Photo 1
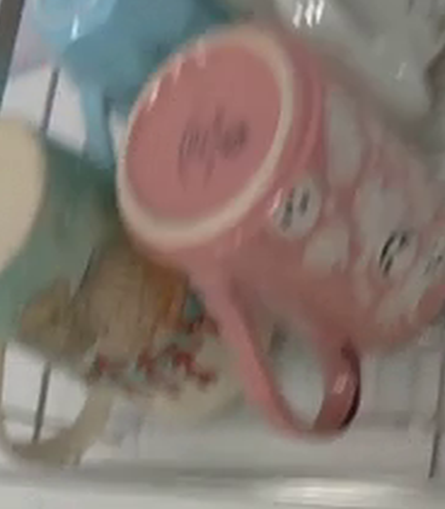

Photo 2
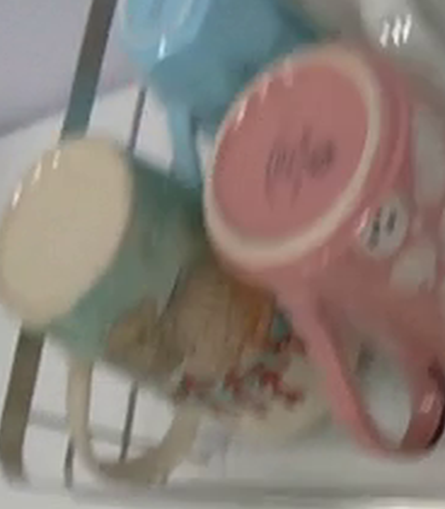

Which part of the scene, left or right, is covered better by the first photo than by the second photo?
Right.
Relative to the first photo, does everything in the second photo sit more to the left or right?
Right.
